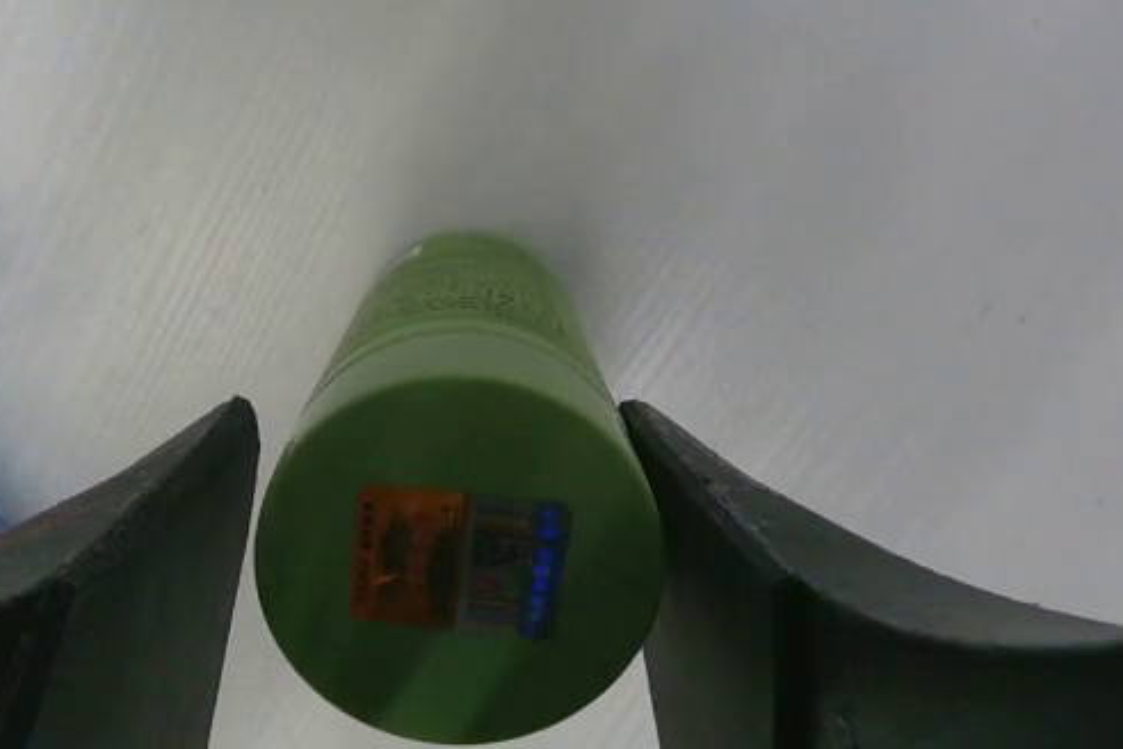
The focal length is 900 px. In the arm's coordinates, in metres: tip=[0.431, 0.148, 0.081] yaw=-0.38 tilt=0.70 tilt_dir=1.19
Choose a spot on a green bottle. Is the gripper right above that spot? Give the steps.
Green bottle: pixel (459, 519)
Going straight down, the gripper lands at: (436, 421)
Error right in the picture ≈ 0.003 m
Error up in the picture ≈ 0.002 m
Picture right, in the arm's axes = (cos(yaw), sin(yaw)) = (cos(-0.38), sin(-0.38)) = (0.929, -0.371)
Picture up, in the arm's axes = (-sin(yaw), cos(yaw)) = (0.371, 0.929)
Move = error right * picture right + error up * picture up = 0.003 * (0.929, -0.371) + 0.002 * (0.371, 0.929) = (0.004, 0.001) m
New position = tip + move = (0.431, 0.148) + (0.004, 0.001) = (0.435, 0.149) m
Distance to move = sqrt(0.004^2 + 0.001^2) = 0.004 m
Lined up (within 0.02 m)? 0.004 < 0.02, so yes
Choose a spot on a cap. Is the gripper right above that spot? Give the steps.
Cap: pixel (448, 419)
Going straight down, the gripper lands at: (436, 421)
Error right in the picture ≈ 0.002 m
Error up in the picture ≈ 0.015 m
Picture right, in the arm's axes = (cos(yaw), sin(yaw)) = (cos(-0.38), sin(-0.38)) = (0.929, -0.371)
Picture up, in the arm's axes = (-sin(yaw), cos(yaw)) = (0.371, 0.929)
Move = error right * picture right + error up * picture up = 0.002 * (0.929, -0.371) + 0.015 * (0.371, 0.929) = (0.007, 0.013) m
New position = tip + move = (0.431, 0.148) + (0.007, 0.013) = (0.438, 0.161) m
Distance to move = sqrt(0.007^2 + 0.013^2) = 0.015 m
Lined up (within 0.02 m)? 0.015 < 0.02, so yes
